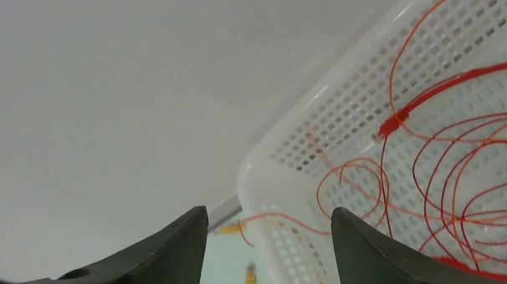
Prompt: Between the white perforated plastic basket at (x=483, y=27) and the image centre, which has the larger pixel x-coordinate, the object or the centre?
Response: The object

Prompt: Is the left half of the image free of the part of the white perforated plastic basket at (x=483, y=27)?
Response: Yes

